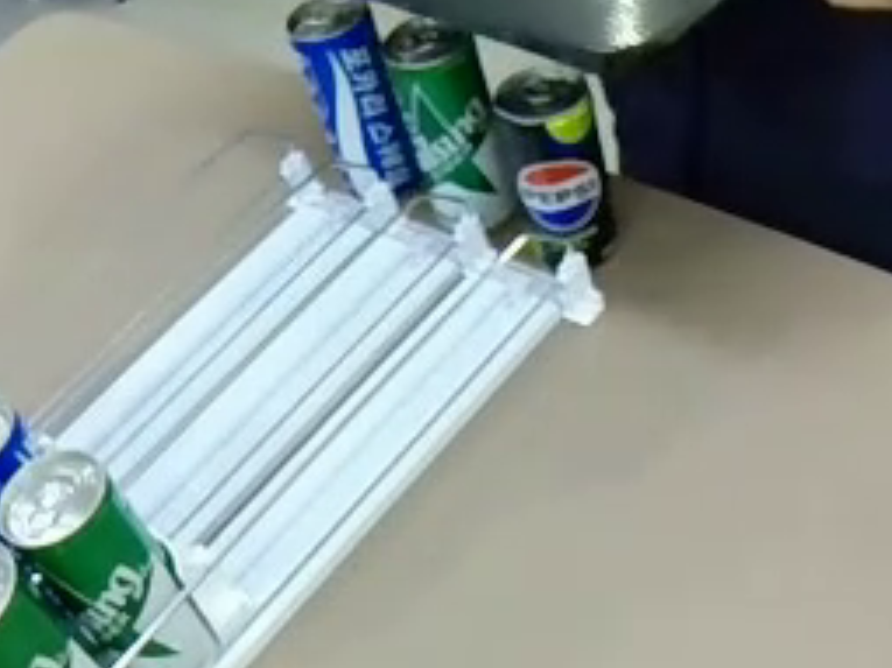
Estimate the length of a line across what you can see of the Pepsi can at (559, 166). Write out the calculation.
True size ~ 4.9 cm
Edges: (513, 176), (602, 157)
Size in the image = sqrt((602 - 513)**2 + (176 - 157)**2) = 91 px
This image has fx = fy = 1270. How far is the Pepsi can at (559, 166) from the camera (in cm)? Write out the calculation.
Depth = focal length * true size / size in the image = 1270 * 4.9 / 91 = 68.4 cm
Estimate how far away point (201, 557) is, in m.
0.663
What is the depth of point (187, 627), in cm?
60.2
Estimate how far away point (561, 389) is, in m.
0.671
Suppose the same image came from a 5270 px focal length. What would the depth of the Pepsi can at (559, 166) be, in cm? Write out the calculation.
Depth = focal length * true size / size in the image = 5270 * 4.9 / 91 = 283.8 cm
